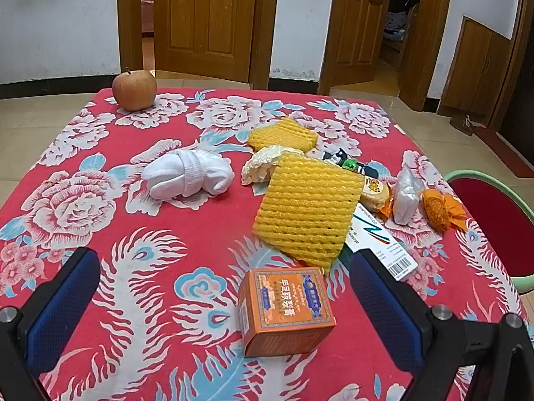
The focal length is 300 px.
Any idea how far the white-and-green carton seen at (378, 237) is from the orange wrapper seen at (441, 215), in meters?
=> 0.096
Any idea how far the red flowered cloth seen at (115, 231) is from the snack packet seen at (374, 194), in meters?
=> 0.254
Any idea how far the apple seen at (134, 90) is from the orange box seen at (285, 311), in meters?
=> 0.371
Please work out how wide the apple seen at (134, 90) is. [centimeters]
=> 6.9
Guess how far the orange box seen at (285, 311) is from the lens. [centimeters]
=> 14.8
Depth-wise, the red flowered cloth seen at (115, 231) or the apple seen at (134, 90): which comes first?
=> red flowered cloth
